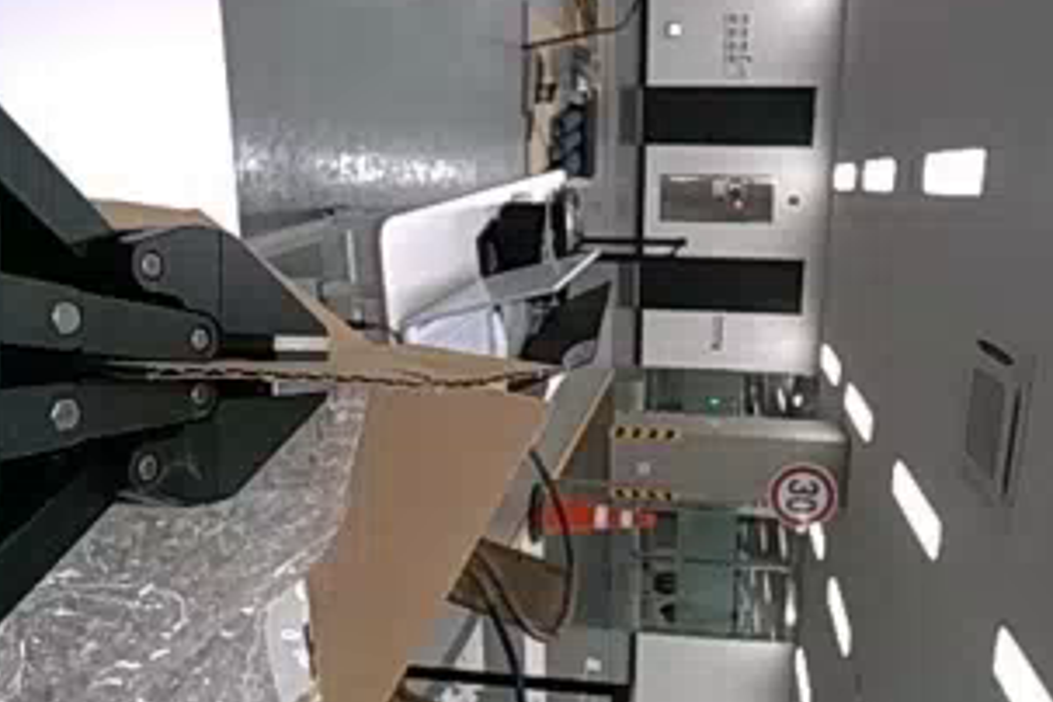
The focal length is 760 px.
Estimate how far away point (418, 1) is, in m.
2.971
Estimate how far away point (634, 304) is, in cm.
1077.1
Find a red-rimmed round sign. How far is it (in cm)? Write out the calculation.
Position in the image: (804, 488)
Edge pixels: (773, 495), (835, 495)
Span in pixels = 835 - 773 = 62 px
Real span ≈ 43.3 cm
Distance from the camera = focal length · real span / span in pixels = 760 · 43.3 / 62 = 530.8 cm
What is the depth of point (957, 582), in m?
4.591
